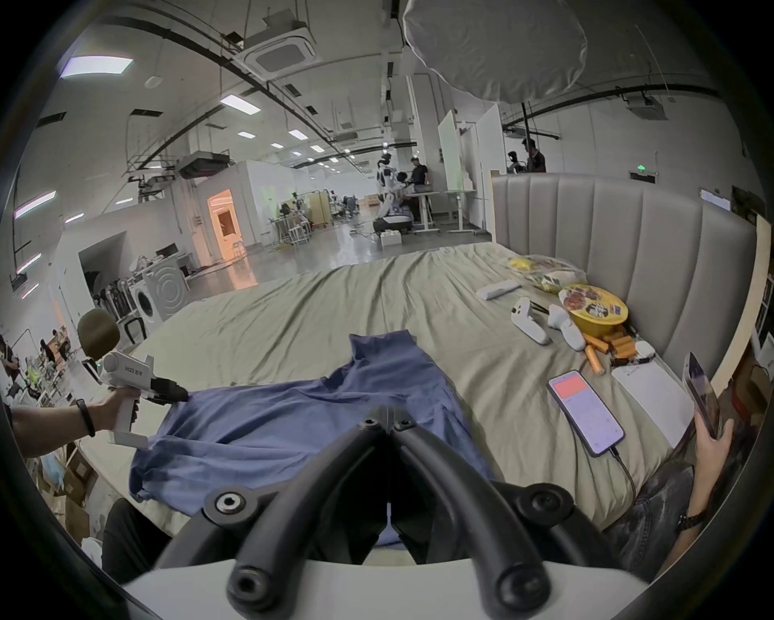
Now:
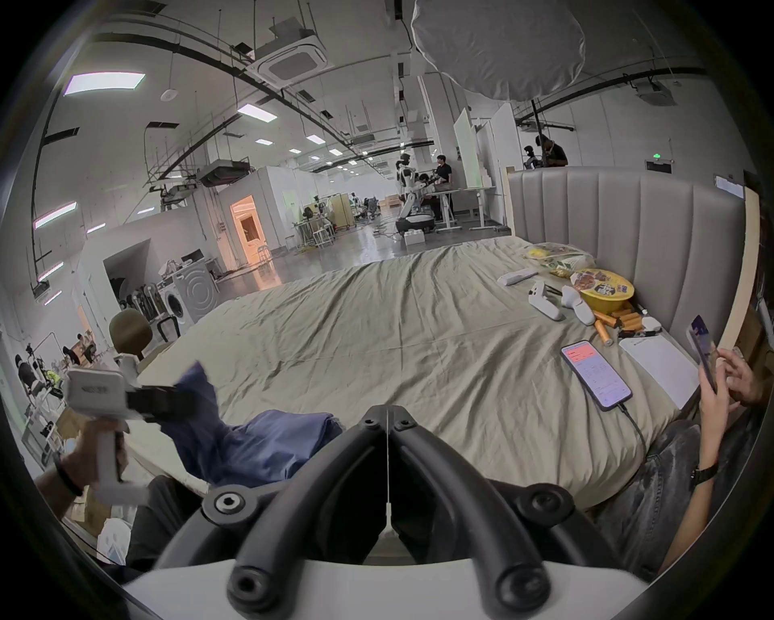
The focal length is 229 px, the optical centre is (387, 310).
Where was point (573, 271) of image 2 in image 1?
[562, 287]
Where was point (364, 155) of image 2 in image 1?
[346, 153]
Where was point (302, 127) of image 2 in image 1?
[286, 121]
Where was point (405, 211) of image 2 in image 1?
[383, 211]
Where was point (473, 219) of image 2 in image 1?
[452, 222]
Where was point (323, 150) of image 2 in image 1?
[305, 146]
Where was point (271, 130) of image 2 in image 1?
[254, 123]
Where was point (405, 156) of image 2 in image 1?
[387, 156]
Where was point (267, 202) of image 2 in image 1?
[244, 197]
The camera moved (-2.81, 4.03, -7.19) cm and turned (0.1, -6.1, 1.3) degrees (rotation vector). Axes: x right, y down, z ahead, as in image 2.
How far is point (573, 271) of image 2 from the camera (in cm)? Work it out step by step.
Match in image 1: (562, 287)
Lens distortion: too large to triangulate
Depth ≈ 50.2 cm
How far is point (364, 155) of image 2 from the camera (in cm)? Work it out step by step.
Match in image 1: (346, 153)
Lens distortion: too large to triangulate
Depth ≈ 629.8 cm
